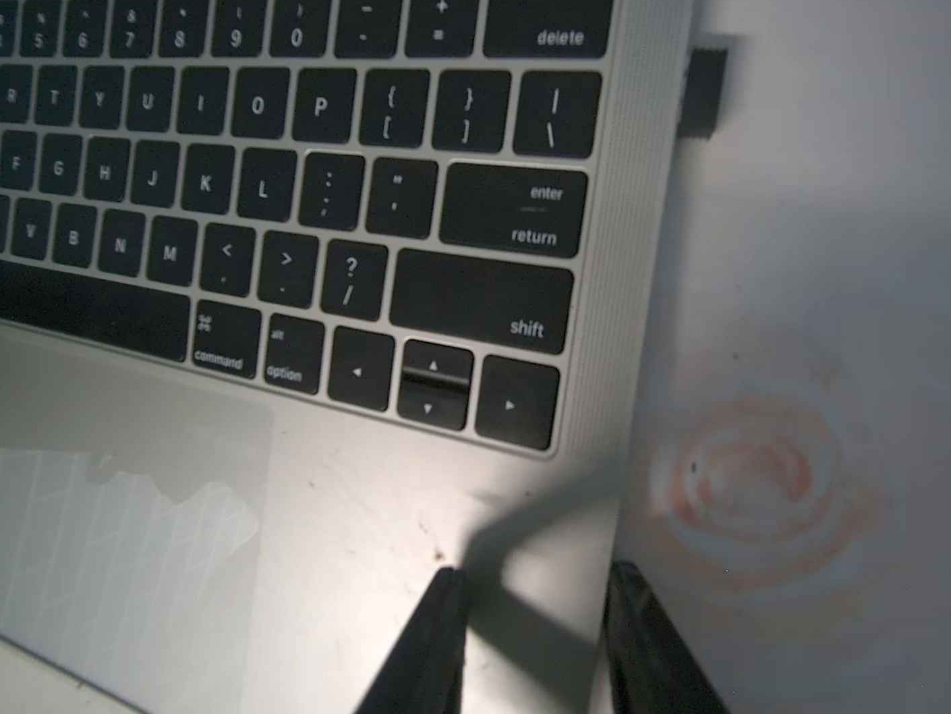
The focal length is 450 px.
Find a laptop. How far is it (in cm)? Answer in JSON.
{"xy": [272, 152], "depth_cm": 11.6}
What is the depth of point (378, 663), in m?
0.106
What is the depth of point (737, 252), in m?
0.091
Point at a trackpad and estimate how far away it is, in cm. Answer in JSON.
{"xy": [96, 484], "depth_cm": 13.4}
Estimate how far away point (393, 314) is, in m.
0.106
